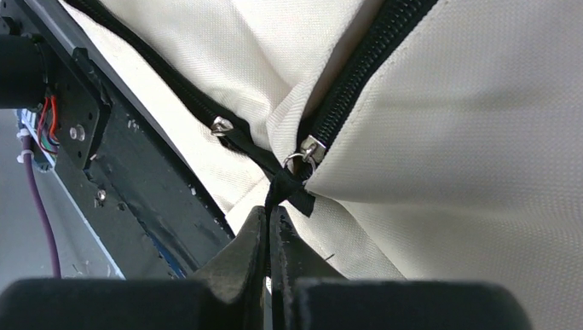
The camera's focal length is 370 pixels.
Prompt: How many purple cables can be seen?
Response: There is one purple cable.

Prompt: Which one is more distant from the lens: the zipper located at [383, 46] or point [309, 231]?
Response: point [309, 231]

Prompt: Distance between the slider located at [310, 147] and point [134, 149] please
Use m.
Response: around 0.163m

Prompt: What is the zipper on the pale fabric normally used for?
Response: Opening and closing the fabric

Prompt: What distance separates the slider located at [310, 147] from the camera in m?
Response: around 0.168m

Prompt: Point [426, 89] is how far from the camera in m?
Response: around 0.149m

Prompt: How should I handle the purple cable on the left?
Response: Gently, without yanking or pinching it

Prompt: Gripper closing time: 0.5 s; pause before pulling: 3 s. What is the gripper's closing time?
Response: The gripper's closing time is 0.5 s.

